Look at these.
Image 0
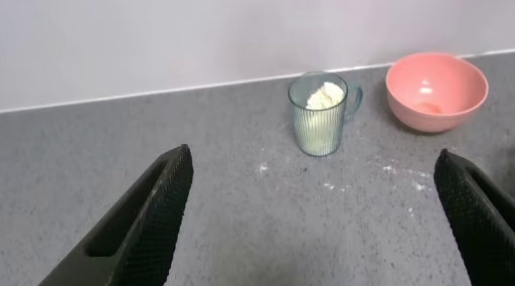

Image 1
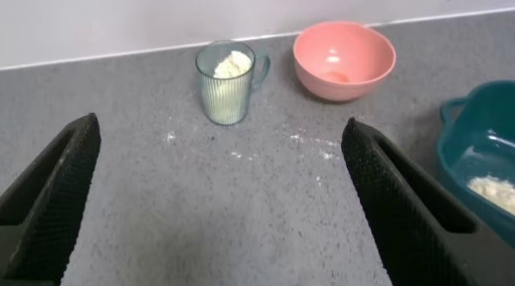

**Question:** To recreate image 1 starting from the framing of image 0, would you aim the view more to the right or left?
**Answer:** right

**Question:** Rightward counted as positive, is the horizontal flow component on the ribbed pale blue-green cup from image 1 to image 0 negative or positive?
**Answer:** positive

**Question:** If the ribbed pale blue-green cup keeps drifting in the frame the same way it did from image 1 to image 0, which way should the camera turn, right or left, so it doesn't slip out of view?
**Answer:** right

